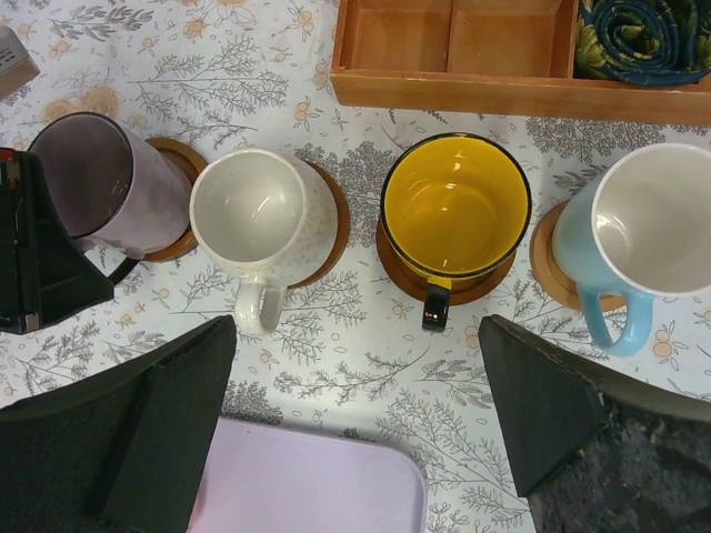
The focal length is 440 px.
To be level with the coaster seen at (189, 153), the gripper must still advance 23.5 cm.
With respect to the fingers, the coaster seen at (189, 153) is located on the left.
